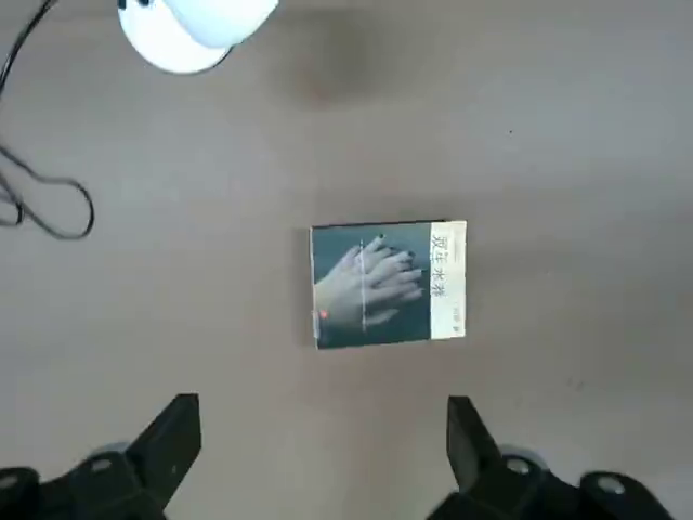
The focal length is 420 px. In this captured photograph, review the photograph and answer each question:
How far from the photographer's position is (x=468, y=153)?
56.4 cm

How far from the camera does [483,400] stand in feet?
2.072

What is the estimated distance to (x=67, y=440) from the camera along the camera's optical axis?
1.951 feet

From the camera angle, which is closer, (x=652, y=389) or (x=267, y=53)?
(x=267, y=53)

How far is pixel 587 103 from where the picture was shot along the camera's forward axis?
0.562 m

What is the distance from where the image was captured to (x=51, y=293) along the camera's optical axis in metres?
0.557

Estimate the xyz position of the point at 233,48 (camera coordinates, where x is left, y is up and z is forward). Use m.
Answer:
(0.143, 0.272, 0.520)

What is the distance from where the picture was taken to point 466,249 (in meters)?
0.589

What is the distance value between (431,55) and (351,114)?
12.7 centimetres

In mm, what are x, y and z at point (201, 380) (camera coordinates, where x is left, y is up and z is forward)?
(208, -163, 594)

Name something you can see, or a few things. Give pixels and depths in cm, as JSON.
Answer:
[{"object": "book", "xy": [389, 284], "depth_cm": 56.5}]

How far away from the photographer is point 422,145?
21.97 inches

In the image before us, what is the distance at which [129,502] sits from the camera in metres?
0.077

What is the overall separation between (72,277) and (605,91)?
0.758m

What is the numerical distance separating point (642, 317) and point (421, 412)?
0.361 m

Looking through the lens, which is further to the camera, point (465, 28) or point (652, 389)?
point (652, 389)

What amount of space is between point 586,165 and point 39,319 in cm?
77.6

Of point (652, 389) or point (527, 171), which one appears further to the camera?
point (652, 389)
